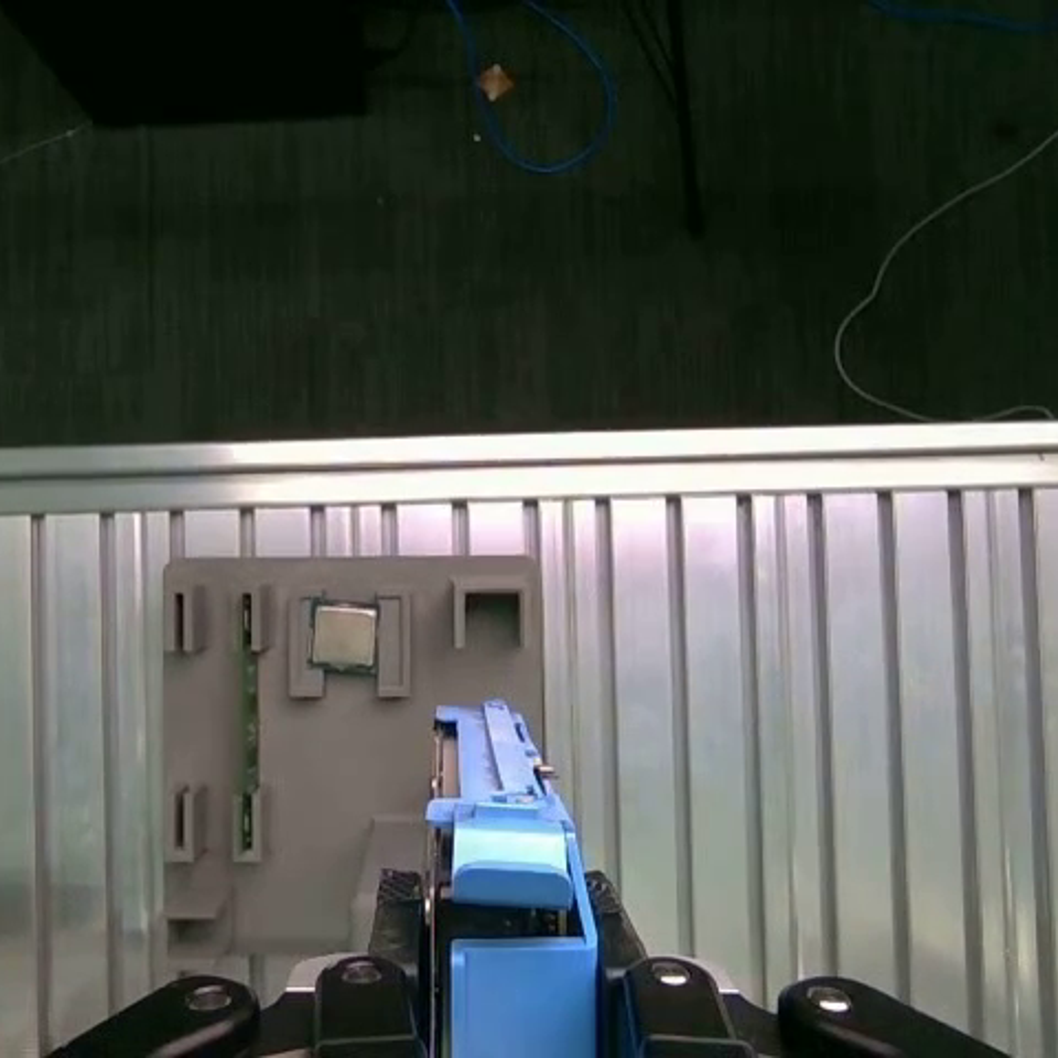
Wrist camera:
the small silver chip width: 34 mm.
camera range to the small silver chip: 464 mm.
